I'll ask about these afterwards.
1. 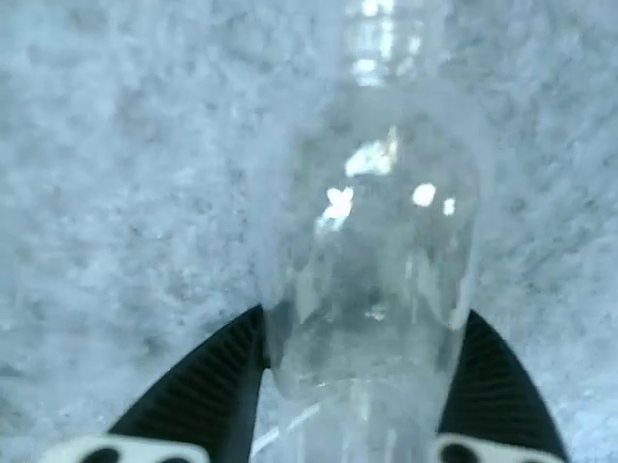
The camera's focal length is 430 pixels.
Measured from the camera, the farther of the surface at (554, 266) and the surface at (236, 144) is the surface at (554, 266).
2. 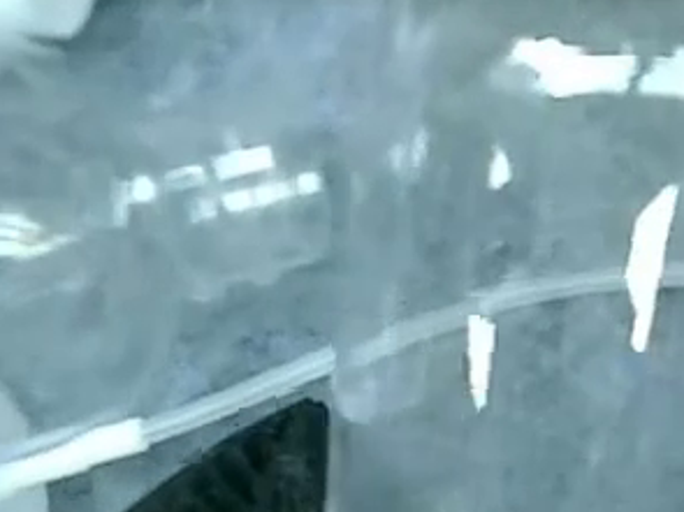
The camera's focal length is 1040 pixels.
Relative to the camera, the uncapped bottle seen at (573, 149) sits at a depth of 110mm.
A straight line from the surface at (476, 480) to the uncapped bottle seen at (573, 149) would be 41mm long.
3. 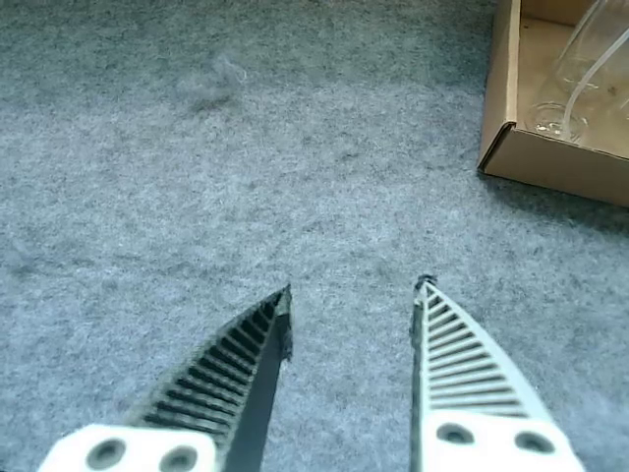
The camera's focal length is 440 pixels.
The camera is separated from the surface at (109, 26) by 309mm.
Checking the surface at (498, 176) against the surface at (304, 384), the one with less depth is the surface at (304, 384).
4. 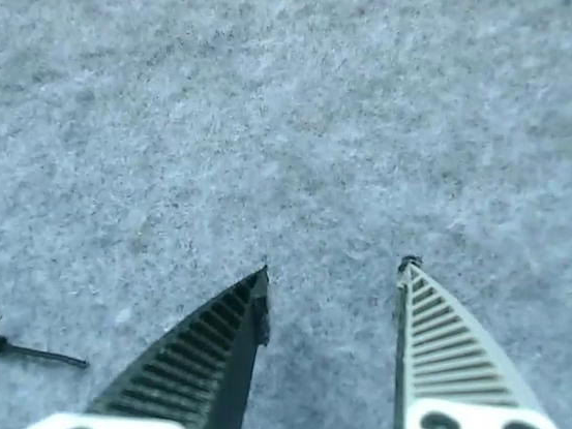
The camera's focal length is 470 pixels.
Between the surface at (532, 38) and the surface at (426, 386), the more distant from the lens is the surface at (532, 38).
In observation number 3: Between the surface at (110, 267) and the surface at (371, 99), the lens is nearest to the surface at (110, 267).
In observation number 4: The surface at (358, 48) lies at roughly 143mm from the camera.
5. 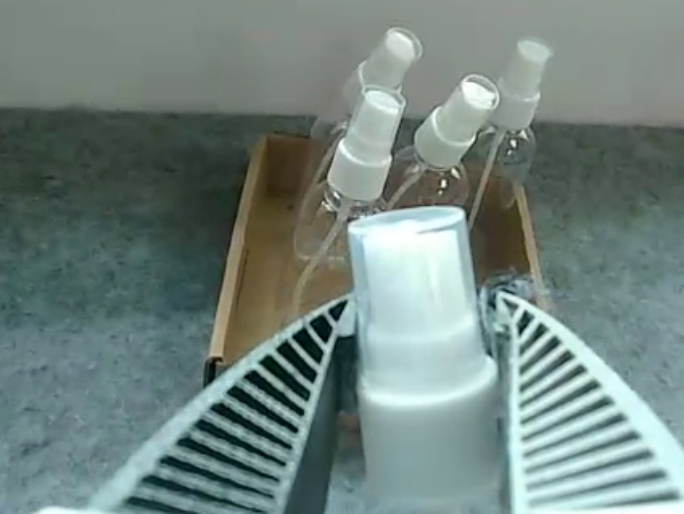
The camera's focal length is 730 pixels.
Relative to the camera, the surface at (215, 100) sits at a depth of 466mm.
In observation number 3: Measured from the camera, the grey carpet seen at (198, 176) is 252mm away.
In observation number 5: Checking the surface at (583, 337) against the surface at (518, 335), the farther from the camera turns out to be the surface at (583, 337).
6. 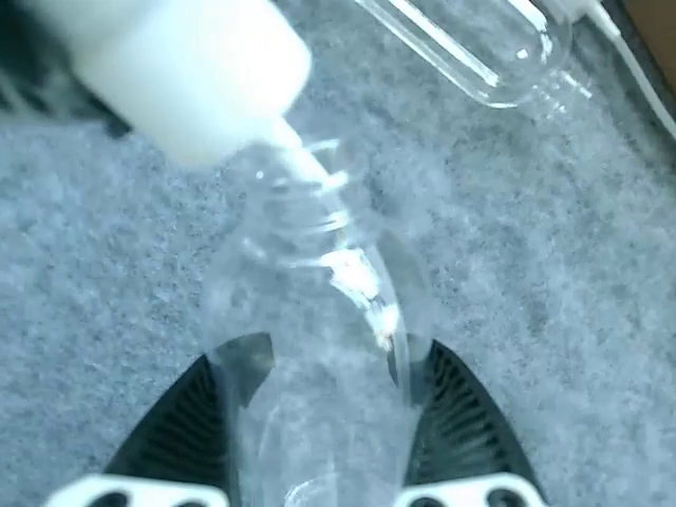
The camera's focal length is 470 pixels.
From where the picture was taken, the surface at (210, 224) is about 173mm away.
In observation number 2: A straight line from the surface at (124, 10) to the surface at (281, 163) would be 24mm long.
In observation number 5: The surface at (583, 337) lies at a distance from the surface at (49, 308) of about 274mm.
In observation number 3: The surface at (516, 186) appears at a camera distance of 255mm.
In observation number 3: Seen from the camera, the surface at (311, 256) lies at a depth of 231mm.
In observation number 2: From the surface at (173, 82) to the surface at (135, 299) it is 28mm.
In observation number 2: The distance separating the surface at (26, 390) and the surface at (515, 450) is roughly 63mm.
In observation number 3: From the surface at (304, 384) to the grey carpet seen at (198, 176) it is 129mm.
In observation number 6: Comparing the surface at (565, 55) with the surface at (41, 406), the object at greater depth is the surface at (565, 55).
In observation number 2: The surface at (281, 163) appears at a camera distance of 124mm.
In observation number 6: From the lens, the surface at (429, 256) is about 183mm away.
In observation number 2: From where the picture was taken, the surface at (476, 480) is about 123mm away.
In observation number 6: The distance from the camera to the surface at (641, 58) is 206mm.
